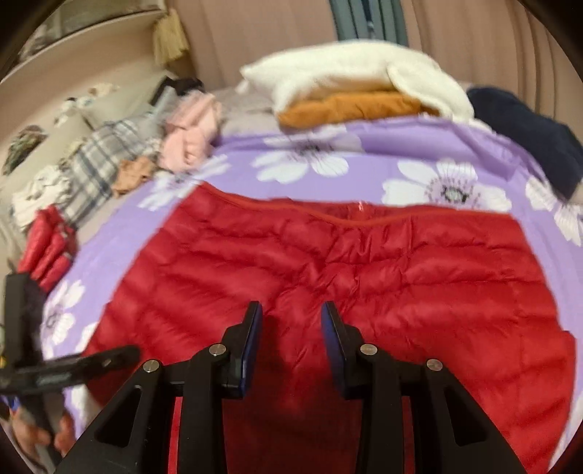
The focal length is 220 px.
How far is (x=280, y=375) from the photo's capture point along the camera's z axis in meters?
0.114

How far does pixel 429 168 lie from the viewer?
32.2 cm

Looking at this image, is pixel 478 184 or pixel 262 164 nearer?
pixel 478 184

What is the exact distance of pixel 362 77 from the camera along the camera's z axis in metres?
0.335

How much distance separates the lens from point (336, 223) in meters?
0.175

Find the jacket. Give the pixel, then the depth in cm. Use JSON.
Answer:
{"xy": [364, 263], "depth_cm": 15.7}

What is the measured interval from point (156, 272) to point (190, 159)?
0.448 metres

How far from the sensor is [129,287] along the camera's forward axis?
18.5cm

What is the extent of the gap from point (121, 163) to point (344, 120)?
2.626 ft

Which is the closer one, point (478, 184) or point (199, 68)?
point (478, 184)

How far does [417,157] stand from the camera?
13.55 inches

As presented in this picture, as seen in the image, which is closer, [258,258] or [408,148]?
[258,258]

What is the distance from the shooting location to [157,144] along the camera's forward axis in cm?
50.9

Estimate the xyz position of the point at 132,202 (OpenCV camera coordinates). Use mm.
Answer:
(-439, -131, 502)

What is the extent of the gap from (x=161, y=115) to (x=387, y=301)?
2.319ft

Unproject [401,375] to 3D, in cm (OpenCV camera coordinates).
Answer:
(4.1, 4.6, 6.6)

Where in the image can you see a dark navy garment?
(528, 128)

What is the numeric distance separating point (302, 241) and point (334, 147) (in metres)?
0.319

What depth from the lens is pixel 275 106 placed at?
401 millimetres
